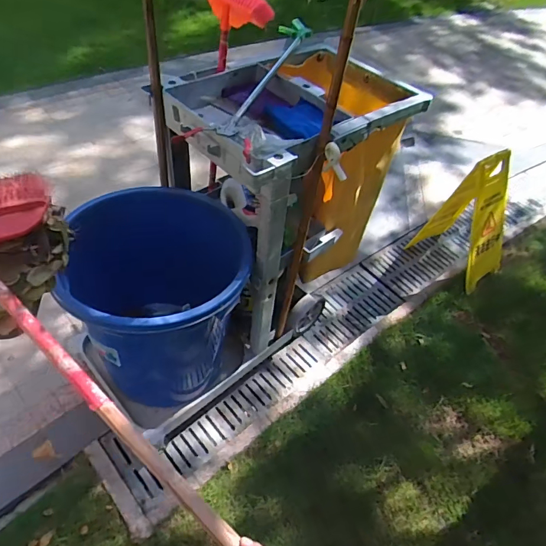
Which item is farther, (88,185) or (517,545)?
(88,185)

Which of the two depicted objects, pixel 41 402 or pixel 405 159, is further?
pixel 405 159

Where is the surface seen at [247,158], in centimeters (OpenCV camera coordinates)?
(-5.3, -24.1, 86.8)

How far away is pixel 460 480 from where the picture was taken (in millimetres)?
1277

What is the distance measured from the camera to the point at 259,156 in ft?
2.923

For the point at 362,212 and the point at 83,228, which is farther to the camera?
the point at 362,212

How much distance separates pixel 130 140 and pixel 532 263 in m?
2.295

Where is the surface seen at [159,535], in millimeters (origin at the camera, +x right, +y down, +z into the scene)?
(-326, 750, 1177)

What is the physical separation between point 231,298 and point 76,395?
2.778ft

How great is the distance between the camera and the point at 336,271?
1.916 m

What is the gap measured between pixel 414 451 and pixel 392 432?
0.292 feet

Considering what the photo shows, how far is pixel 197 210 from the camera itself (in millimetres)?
1163

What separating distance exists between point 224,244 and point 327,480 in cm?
80.9

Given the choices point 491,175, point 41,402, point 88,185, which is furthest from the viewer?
point 88,185

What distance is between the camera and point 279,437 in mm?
1380

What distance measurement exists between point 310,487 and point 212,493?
303 millimetres

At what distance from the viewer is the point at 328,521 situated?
1.214m

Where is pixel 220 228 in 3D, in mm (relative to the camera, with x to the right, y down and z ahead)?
(-148, -124, 1154)

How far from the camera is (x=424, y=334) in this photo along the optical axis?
5.558ft

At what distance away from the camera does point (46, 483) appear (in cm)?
129.1

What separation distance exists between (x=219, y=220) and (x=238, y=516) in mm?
878

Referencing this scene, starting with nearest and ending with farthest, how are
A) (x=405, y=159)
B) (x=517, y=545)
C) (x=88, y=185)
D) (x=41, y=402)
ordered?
(x=517, y=545) < (x=41, y=402) < (x=88, y=185) < (x=405, y=159)

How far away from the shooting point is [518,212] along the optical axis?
7.022 ft
